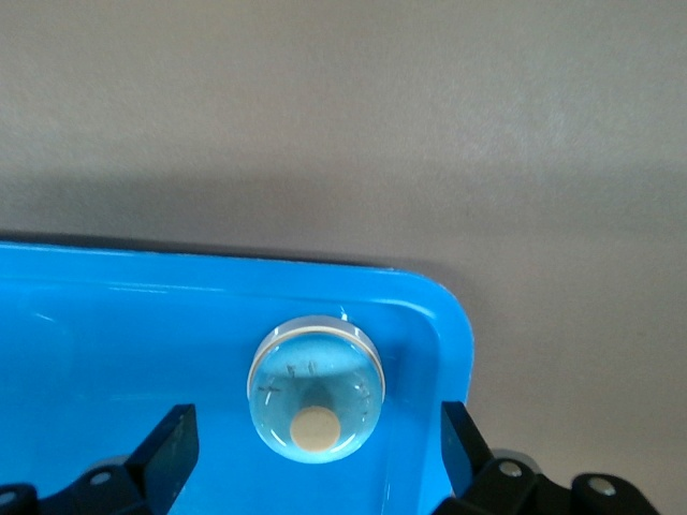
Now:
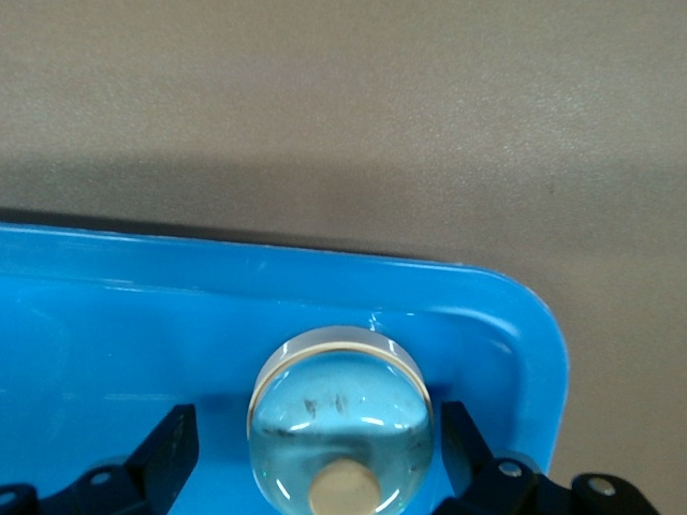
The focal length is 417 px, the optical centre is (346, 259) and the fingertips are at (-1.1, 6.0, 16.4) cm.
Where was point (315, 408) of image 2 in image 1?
[294, 370]
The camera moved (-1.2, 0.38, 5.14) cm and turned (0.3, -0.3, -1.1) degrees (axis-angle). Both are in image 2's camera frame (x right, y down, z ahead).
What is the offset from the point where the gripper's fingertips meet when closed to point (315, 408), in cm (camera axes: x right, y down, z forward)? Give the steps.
Same point in image 1: (294, 370)
Lens distortion: small
Corrected for the turn = (294, 370) rotated by (-0.3, 0.3, 1.1) degrees = (294, 371)
Disparity in y = 371 - 408 = -37 px
Pixels from centre = 371 - 259 = 112 px
Depth = (focal length * move down - pixels from centre * move ahead) / disparity = (417 * 0.38 - 112 * 5.14) / (-37) = (158.46 - 575.68) / (-37) = -417.22 / (-37) = 11.3 cm
Right of the camera = (x - centre x) * depth / focal length = (315 - 346) * 11.3 / 417 = -0.8 cm
Down from the camera = (y - centre y) * depth / focal length = (408 - 259) * 11.3 / 417 = 4.0 cm
From the fingertips = (right, down, depth) - fingertips = (-0.8, 4.0, 11.3) - (-1.1, 6.0, 16.4) = (0.3, -2.0, -5.1) cm
Between the fingers? no
